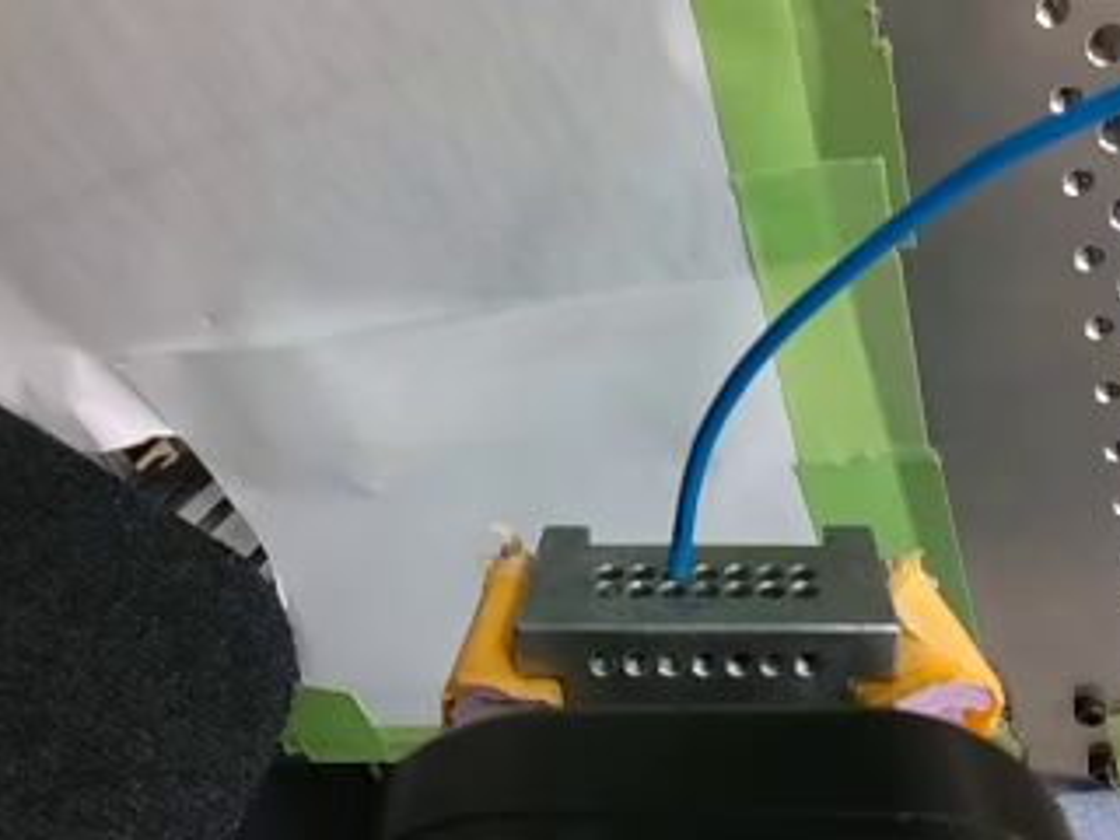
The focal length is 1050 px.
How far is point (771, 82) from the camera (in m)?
0.253
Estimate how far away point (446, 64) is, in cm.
28.0
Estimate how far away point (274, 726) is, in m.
0.445
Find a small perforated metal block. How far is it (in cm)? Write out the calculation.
Pixel: (778, 628)
Edges: (523, 617), (894, 617)
Span in the image = 894 - 523 = 371 px
Actual span ≈ 4.0 cm
Depth = focal length · actual span / span in the image = 1050 · 4.0 / 371 = 11.3 cm
